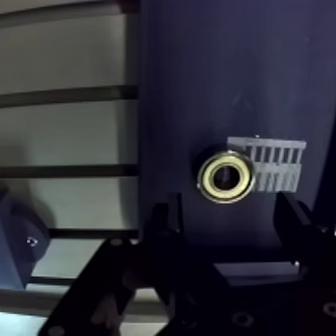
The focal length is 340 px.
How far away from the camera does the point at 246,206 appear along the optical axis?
8.63 inches

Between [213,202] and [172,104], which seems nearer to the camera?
[172,104]

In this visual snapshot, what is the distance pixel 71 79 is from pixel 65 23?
33 mm

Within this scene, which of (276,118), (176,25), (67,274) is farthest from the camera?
(67,274)

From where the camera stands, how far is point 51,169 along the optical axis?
0.22 m

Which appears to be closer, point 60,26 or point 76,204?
point 60,26

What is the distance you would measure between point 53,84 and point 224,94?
0.10 m

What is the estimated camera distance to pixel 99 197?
0.733ft

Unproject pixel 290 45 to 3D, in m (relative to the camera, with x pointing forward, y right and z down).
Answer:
(0.174, 0.068, -0.068)

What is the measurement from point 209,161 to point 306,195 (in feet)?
0.24

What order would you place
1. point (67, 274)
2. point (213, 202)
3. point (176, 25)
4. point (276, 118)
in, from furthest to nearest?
point (67, 274)
point (213, 202)
point (276, 118)
point (176, 25)

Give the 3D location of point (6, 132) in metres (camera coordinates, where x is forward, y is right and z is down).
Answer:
(0.202, -0.104, -0.023)

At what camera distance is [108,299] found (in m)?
0.10

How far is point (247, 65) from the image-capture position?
0.590 feet

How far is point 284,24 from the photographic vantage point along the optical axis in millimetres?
169

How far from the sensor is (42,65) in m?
0.18

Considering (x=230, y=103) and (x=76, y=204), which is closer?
(x=230, y=103)

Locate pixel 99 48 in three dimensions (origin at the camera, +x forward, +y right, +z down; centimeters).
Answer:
(18.1, -3.9, -6.6)

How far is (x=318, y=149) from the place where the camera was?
200 mm

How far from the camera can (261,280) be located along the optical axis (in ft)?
0.71

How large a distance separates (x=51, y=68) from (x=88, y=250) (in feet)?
0.44

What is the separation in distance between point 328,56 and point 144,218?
15.1cm

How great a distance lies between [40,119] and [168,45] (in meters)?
0.09
